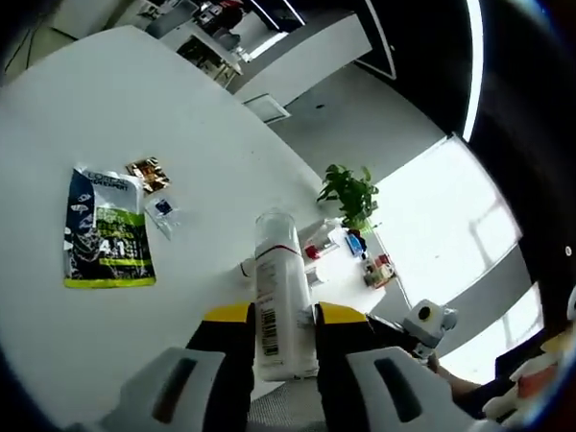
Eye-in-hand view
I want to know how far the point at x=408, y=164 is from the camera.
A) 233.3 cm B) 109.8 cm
A
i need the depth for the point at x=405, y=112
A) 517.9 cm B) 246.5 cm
B
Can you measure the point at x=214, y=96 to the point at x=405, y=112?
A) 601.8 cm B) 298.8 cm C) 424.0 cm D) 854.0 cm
B
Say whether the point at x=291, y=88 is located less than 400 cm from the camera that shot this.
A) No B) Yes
B
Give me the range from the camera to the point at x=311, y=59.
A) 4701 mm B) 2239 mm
B
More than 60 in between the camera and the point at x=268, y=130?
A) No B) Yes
A
